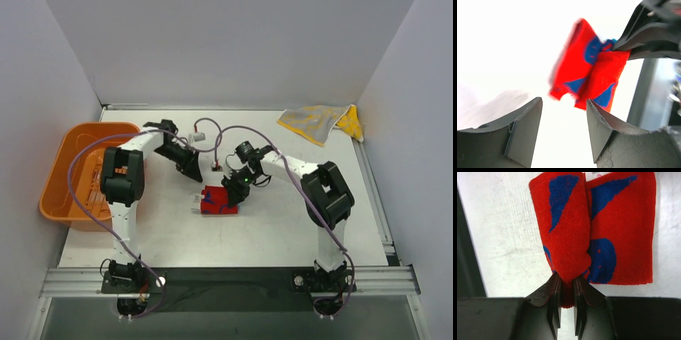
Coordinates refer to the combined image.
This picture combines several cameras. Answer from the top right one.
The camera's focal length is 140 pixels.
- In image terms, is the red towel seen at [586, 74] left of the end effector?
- Nope.
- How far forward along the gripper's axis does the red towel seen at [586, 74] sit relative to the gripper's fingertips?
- About 7.5cm.
